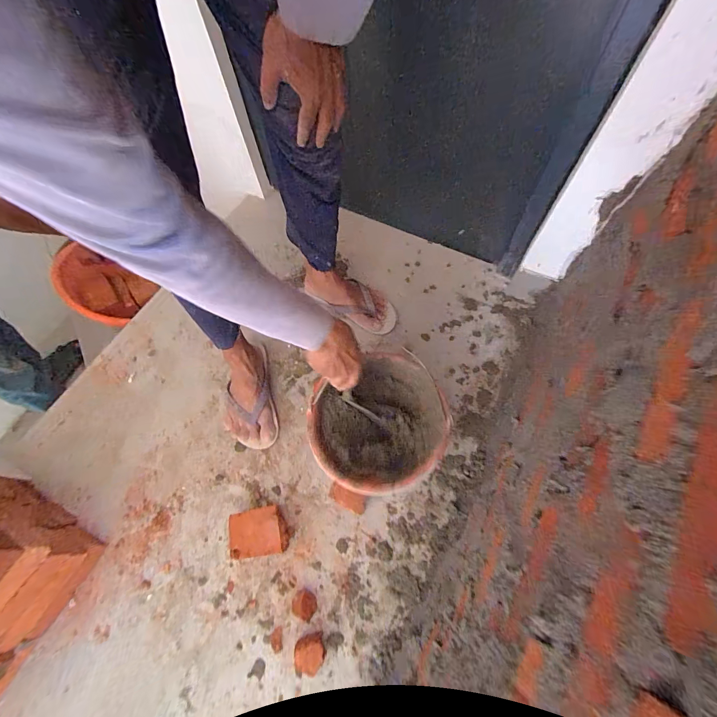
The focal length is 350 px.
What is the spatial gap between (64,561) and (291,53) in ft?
2.687

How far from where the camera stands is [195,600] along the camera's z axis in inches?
23.85

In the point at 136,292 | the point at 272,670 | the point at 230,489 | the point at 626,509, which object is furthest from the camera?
the point at 136,292

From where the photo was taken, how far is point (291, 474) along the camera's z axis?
70.5cm

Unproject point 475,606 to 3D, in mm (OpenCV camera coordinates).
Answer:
(141, 301, 418)

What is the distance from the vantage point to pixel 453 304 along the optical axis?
34.27 inches

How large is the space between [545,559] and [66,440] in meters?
0.883

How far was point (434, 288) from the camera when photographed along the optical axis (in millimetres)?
894

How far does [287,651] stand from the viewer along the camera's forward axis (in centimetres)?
57.2

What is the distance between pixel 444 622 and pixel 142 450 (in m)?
0.642

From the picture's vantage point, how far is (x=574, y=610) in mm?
244

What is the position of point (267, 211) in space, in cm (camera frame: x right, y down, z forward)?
(-28.1, -45.1, 106.2)

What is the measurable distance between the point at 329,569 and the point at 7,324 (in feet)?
4.595

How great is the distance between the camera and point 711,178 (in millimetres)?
361

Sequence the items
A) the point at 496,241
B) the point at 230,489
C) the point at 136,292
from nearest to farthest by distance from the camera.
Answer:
the point at 230,489, the point at 496,241, the point at 136,292

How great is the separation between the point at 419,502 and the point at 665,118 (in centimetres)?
70.7

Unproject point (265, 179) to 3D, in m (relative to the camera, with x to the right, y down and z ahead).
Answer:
(-0.274, -0.531, 1.023)

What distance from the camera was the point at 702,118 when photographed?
0.440 meters

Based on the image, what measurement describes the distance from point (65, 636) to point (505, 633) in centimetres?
71.3

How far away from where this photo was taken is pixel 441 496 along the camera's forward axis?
0.677 m

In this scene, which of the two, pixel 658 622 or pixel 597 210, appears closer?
pixel 658 622

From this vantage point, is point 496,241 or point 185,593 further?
point 496,241

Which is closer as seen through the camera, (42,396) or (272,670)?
(272,670)
